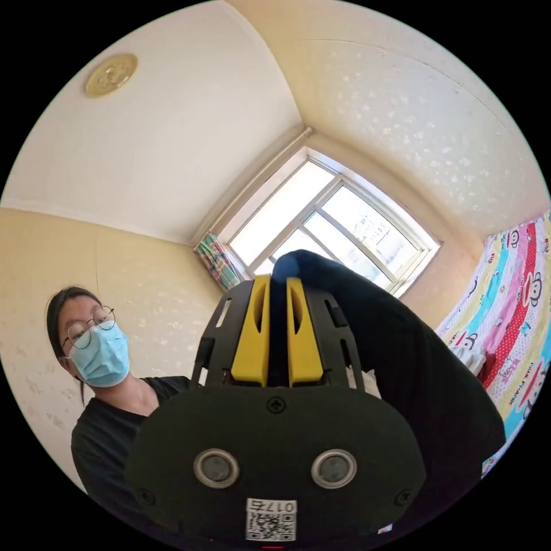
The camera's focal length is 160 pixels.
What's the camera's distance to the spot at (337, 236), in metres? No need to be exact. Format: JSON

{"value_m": 1.8}

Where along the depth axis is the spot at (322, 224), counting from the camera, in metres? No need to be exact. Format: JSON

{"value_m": 1.9}

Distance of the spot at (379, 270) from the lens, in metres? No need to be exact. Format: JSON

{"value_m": 1.6}

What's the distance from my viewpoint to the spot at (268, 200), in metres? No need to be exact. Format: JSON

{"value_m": 2.2}

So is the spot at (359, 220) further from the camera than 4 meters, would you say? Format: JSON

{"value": false}

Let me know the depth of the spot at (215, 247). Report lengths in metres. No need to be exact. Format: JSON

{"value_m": 2.0}

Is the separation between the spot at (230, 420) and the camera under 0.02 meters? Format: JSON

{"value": false}

